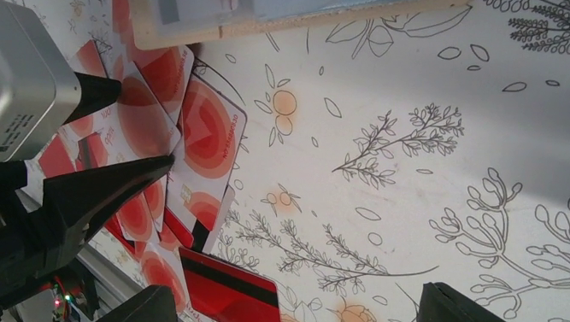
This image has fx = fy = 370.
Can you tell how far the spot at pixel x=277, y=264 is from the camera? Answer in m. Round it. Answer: That's 0.20 m.
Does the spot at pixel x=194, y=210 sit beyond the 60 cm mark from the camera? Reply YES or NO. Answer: NO
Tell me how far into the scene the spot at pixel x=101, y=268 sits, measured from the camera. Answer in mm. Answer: Its depth is about 375 mm.
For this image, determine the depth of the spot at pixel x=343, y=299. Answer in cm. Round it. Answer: 17 cm, roughly.
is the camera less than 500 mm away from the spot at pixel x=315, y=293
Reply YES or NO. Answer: YES
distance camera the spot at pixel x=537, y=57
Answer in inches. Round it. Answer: It's 4 in away.
